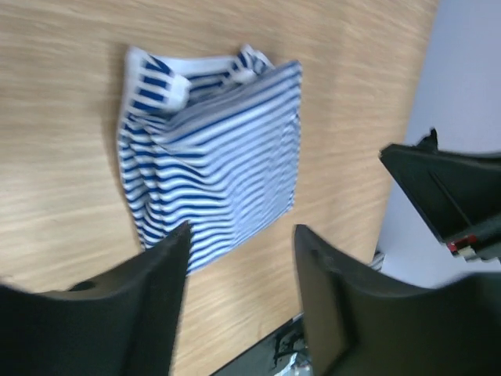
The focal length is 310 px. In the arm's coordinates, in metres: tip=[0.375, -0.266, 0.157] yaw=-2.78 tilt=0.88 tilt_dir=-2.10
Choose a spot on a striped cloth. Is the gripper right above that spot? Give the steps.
Striped cloth: at (209, 125)
Going straight down, the gripper lands at: (129, 167)
Error right in the picture ≈ 0.047 m
Error up in the picture ≈ 0.032 m
Picture right, in the arm's axes = (cos(yaw), sin(yaw)) = (cos(-2.78), sin(-2.78)) = (-0.935, -0.354)
Picture up, in the arm's axes = (-sin(yaw), cos(yaw)) = (0.354, -0.935)
Move = error right * picture right + error up * picture up = 0.047 * (-0.935, -0.354) + 0.032 * (0.354, -0.935) = (-0.033, -0.047) m
Goal = tip + move = (0.375, -0.266) + (-0.033, -0.047) = (0.342, -0.313) m
Distance to move = sqrt((-0.033)^2 + (-0.047)^2) = 0.057 m
Lined up (within 0.02 m)? 0.057 >= 0.02, so no
